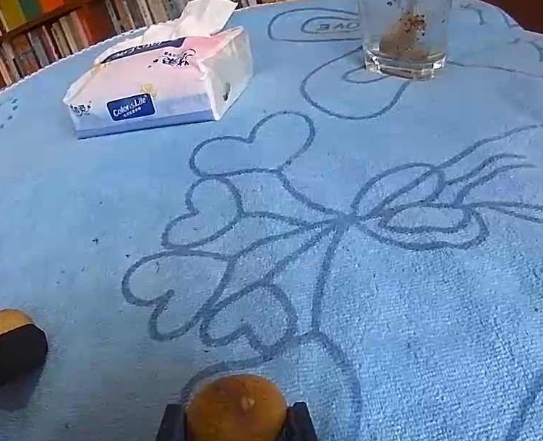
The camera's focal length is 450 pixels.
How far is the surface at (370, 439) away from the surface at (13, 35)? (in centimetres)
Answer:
Roughly 207.1 cm in a straight line.
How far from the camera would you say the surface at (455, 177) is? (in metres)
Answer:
About 0.209 m from the camera.
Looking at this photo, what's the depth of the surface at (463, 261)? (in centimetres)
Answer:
16.5 cm from the camera.
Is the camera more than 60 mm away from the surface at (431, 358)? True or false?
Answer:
True.
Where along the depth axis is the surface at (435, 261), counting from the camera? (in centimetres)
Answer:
Close to 16.9 cm.
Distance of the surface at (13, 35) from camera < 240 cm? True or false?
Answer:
True.
